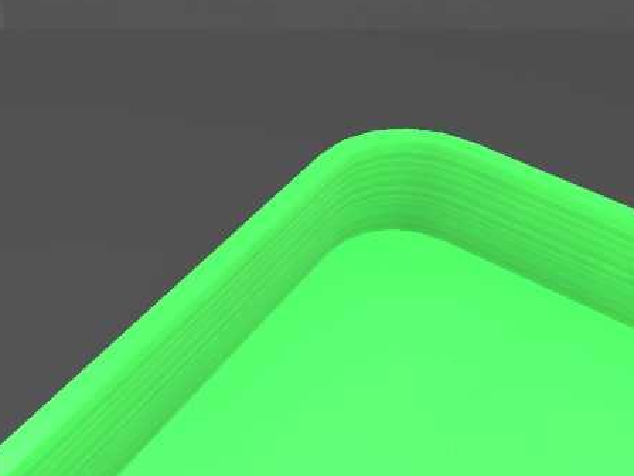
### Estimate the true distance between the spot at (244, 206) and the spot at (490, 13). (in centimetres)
Approximately 40.7 centimeters.

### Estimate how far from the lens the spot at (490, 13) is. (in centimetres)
Approximately 63.2 centimeters.

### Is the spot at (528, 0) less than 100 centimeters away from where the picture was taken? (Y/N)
Y.

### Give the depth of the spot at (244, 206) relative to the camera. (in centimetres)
Approximately 29.3 centimeters.

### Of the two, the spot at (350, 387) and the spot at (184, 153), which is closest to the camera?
The spot at (350, 387).

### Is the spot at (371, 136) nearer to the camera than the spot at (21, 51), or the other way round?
The spot at (371, 136).

